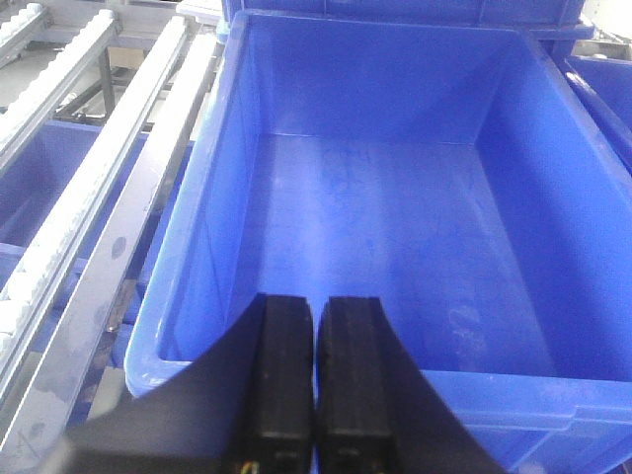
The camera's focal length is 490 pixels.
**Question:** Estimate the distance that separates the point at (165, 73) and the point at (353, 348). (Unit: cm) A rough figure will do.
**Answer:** 87 cm

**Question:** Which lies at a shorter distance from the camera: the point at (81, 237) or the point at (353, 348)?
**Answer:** the point at (353, 348)

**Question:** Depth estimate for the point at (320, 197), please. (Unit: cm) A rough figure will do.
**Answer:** 59 cm

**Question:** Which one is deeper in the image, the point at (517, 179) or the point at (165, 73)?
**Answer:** the point at (165, 73)

